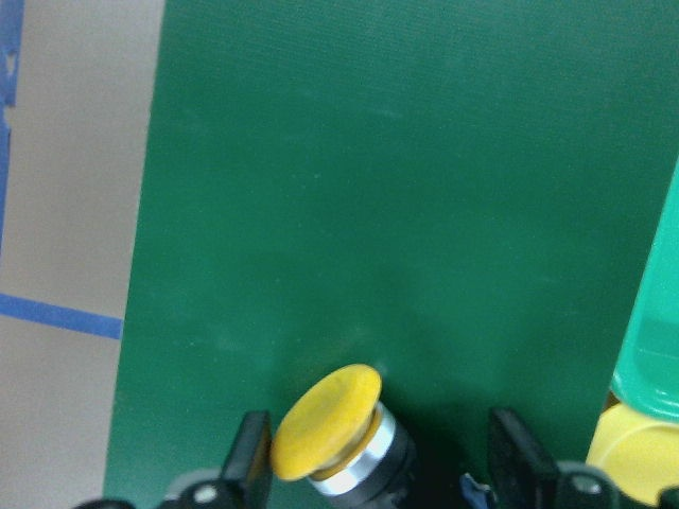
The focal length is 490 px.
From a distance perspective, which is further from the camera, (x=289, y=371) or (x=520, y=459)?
(x=289, y=371)

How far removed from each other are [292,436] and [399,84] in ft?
0.335

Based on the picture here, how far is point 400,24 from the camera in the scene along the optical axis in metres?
0.136

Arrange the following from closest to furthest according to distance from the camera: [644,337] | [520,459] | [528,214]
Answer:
[520,459] < [528,214] < [644,337]

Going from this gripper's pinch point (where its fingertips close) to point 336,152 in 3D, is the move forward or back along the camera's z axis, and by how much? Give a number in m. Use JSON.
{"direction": "back", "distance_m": 0.018}

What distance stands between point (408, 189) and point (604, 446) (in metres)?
0.141

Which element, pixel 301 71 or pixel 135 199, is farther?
pixel 135 199

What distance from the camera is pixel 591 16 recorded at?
5.27 inches

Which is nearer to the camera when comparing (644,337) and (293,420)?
(293,420)

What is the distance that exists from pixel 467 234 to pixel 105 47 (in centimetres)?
16.7

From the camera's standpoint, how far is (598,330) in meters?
0.148

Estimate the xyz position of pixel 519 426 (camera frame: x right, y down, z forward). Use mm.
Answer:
(49, 48, 136)

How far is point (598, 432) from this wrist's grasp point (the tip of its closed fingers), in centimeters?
10.0

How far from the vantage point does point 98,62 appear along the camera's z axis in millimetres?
205

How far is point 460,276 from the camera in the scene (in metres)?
0.147

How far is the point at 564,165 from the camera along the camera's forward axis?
0.462ft

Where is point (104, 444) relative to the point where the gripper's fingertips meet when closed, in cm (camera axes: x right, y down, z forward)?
(-12.5, 3.4, 7.6)

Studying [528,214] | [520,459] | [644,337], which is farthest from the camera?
[644,337]

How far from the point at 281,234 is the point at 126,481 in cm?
9.6

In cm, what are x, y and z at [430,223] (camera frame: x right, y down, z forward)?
(2.6, -0.9, 14.5)

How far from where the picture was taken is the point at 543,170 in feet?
0.463

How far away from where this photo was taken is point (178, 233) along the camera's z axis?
146 millimetres

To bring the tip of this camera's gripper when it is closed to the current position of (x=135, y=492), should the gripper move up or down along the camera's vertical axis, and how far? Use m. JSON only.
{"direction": "down", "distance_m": 0.020}

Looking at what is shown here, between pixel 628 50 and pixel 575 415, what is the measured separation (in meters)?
0.108

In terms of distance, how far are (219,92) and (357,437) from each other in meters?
0.102

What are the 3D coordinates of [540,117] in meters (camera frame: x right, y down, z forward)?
(0.056, -0.039, 0.139)

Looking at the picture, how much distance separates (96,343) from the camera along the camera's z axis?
0.226 metres
